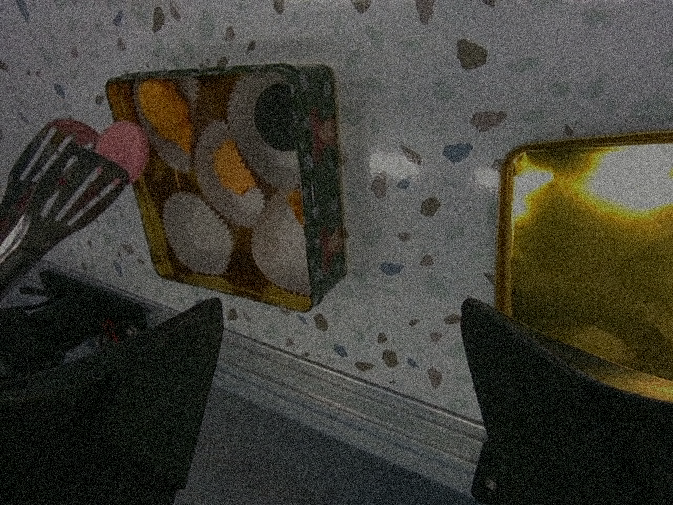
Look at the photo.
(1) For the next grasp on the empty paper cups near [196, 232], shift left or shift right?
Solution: I'd say left.
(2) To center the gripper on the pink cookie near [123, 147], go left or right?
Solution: Left.
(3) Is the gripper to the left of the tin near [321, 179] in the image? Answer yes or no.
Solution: No.
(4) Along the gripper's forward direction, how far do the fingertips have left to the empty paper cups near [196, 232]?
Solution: Looks like 17.5 centimeters.
